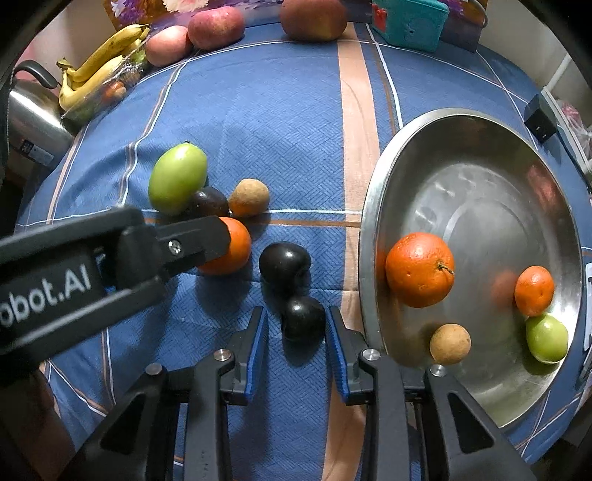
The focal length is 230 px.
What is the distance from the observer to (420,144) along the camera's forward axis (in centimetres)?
11.4

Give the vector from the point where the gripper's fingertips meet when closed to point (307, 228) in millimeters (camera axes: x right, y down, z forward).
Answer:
(6, -53, 9)

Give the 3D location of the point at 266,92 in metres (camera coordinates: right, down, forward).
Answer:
(-0.024, -0.140, 0.159)

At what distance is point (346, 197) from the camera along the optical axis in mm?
137

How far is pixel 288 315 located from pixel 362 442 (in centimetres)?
10.8

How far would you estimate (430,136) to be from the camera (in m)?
0.11

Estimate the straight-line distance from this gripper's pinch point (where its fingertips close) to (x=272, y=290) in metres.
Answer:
0.02

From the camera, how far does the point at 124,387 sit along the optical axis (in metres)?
0.13

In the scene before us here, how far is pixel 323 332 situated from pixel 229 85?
0.750ft

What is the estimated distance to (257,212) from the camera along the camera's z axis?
13.3 centimetres

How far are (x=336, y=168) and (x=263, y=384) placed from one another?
14.7 cm

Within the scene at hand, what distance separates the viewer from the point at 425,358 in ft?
0.37

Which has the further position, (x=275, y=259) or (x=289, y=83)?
(x=289, y=83)

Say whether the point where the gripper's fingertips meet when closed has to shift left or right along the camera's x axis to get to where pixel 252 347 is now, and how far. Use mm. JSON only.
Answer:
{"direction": "left", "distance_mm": 18}

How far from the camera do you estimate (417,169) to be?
0.408 feet

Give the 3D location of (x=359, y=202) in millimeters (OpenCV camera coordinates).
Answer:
(40, -33, 136)

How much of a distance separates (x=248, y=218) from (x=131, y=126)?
21.3cm

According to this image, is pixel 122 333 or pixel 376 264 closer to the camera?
pixel 376 264

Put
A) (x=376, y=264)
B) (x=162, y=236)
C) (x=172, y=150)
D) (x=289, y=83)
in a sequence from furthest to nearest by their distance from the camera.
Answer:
1. (x=289, y=83)
2. (x=172, y=150)
3. (x=376, y=264)
4. (x=162, y=236)

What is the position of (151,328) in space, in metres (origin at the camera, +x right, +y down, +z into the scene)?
(-0.108, 0.056, 0.140)

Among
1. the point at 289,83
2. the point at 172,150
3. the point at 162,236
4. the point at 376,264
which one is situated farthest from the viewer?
the point at 289,83

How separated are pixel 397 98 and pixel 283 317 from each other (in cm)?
18.9

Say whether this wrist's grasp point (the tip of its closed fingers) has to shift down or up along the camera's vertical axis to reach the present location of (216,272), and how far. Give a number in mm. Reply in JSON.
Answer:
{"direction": "up", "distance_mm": 26}

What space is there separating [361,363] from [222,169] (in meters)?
0.15

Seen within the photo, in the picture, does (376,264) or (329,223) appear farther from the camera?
(329,223)

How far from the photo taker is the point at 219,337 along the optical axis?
0.438ft

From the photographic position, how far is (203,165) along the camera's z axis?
134mm
